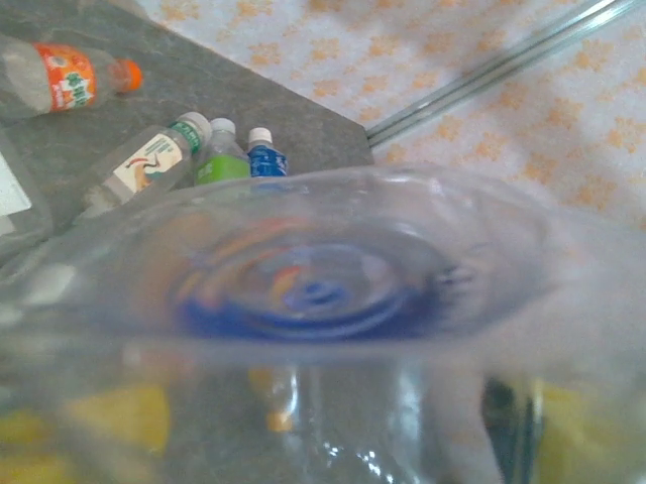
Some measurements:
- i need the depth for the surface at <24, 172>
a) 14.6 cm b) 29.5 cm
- b)
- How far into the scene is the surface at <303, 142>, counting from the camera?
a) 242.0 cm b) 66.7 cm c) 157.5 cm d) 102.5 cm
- b)
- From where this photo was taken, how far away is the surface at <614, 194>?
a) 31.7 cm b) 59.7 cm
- b)
